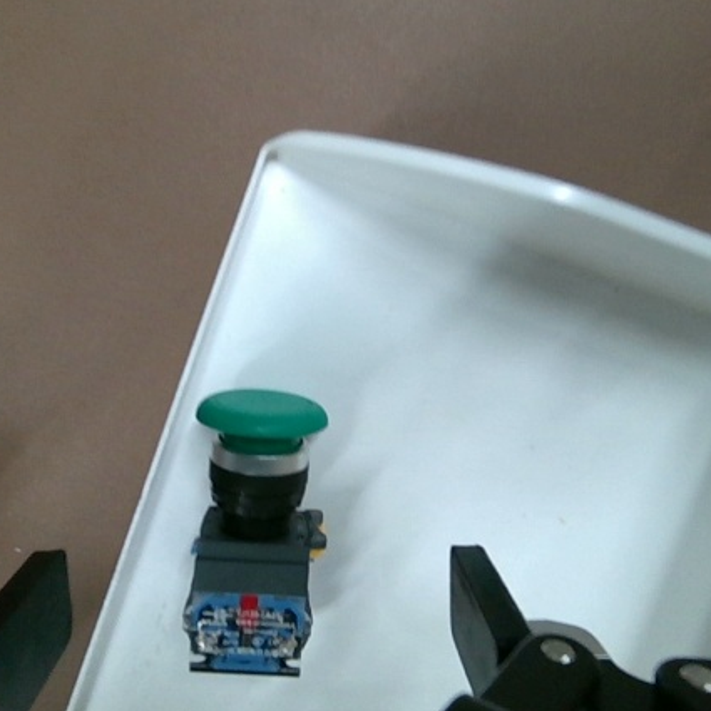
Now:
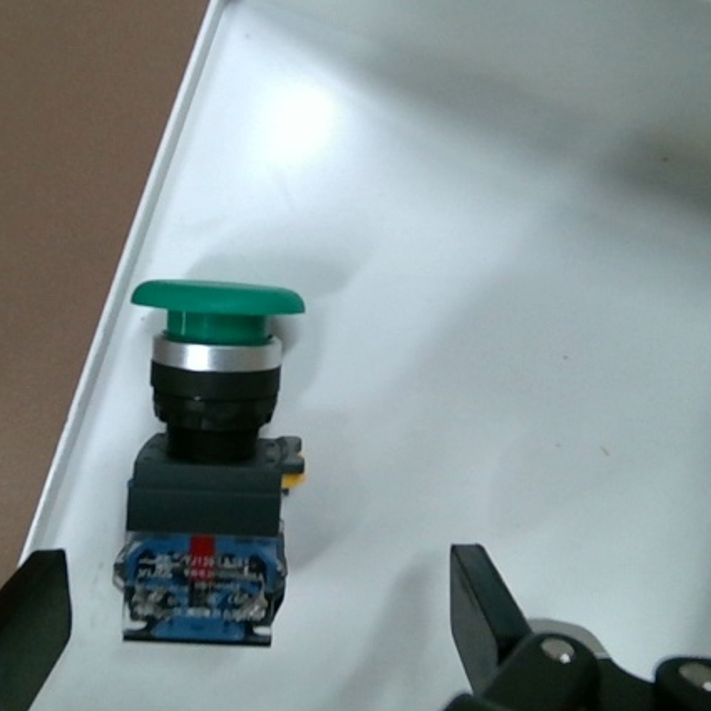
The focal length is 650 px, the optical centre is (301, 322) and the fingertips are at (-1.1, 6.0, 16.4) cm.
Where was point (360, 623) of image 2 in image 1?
[368, 655]
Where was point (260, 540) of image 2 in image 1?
[292, 598]
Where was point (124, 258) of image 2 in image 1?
[186, 370]
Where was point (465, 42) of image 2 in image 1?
[461, 208]
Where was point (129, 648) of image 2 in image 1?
[194, 676]
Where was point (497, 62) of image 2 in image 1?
[486, 221]
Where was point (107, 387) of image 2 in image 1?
[172, 467]
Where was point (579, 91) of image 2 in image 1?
[548, 244]
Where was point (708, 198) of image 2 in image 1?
[650, 320]
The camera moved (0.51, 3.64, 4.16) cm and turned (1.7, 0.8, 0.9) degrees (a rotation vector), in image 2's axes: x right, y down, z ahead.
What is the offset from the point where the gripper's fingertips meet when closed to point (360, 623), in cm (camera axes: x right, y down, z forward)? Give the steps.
Match in image 1: (368, 655)
Lens distortion: small
With the camera's turn undone = (368, 655) rotated by (-1.7, -0.8, -0.9) degrees = (365, 678)
Parallax in y = 678 − 623 = 55 px
Pixels from centre = 678 − 322 = 356 px
Depth = (focal length × move down − pixels from centre × move ahead) / parallax = (650 × 3.64 − 356 × 4.16) / 55 = (2366 − 1480.96) / 55 = 885.04 / 55 = 16.1 cm
Right of the camera = (x − centre x) × depth / focal length = (360 − 301) × 16.1 / 650 = 1.5 cm
Down from the camera = (y − centre y) × depth / focal length = (623 − 322) × 16.1 / 650 = 7.5 cm
From the fingertips = (right, down, depth) − fingertips = (1.5, 7.5, 16.1) − (-1.1, 6.0, 16.4) = (2.6, 1.5, -0.3) cm
Between the fingers? maybe
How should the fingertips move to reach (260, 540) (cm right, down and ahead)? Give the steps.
Match in image 1: (292, 598)
Lens distortion: small
With the camera's turn undone = (292, 598) rotated by (-1.7, -0.8, -0.9) degrees = (287, 621)
Parallax in y = 621 − 540 = 81 px
Pixels from centre = 621 − 322 = 299 px
Depth = (focal length × move down − pixels from centre × move ahead) / parallax = (650 × 3.64 − 299 × 4.16) / 81 = (2366 − 1243.84) / 81 = 1122.16 / 81 = 13.9 cm
Right of the camera = (x − centre x) × depth / focal length = (260 − 301) × 13.9 / 650 = -0.9 cm
Down from the camera = (y − centre y) × depth / focal length = (540 − 322) × 13.9 / 650 = 4.7 cm
From the fingertips = (right, down, depth) − fingertips = (-0.9, 4.7, 13.9) − (-1.1, 6.0, 16.4) = (0.2, -1.3, -2.5) cm
Between the fingers? maybe
